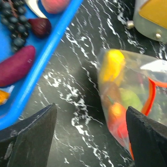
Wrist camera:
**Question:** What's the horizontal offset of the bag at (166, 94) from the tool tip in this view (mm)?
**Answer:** 101 mm to the right

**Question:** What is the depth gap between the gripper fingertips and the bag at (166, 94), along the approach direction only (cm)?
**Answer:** approx. 4.8 cm

